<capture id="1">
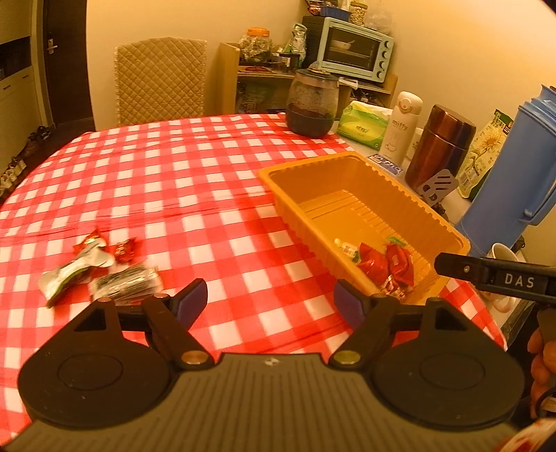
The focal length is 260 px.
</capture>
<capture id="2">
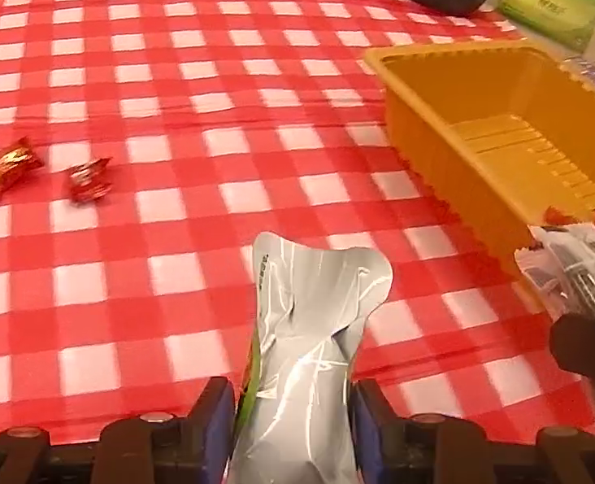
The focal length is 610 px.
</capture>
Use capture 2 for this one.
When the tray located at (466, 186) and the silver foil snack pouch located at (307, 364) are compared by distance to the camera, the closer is the silver foil snack pouch.
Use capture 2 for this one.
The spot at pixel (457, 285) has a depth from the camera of 0.36 m.
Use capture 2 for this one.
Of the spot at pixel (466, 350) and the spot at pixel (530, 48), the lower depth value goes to the spot at pixel (466, 350).
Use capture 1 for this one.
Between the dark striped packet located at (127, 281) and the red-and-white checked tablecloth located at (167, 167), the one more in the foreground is the dark striped packet.
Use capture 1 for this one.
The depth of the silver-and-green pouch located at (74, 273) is 0.23 m.
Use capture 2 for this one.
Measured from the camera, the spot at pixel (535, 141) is 0.50 m away.
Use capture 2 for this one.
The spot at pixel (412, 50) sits 0.43 m from the camera.
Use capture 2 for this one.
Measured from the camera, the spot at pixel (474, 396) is 0.31 m away.
